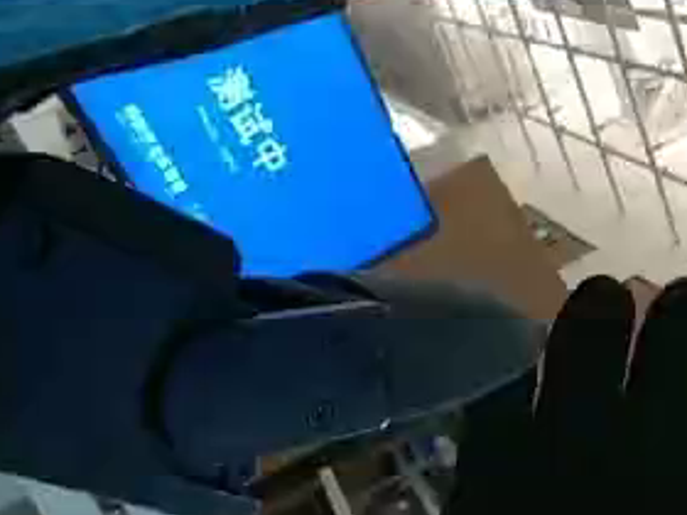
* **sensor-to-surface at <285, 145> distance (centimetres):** 130
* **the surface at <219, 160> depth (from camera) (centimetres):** 126
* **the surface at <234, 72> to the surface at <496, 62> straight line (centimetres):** 446
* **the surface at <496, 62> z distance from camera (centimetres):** 547
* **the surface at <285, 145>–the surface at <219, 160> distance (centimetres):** 9
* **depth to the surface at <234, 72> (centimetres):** 121
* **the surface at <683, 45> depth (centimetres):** 409
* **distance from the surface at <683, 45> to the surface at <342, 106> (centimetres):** 323
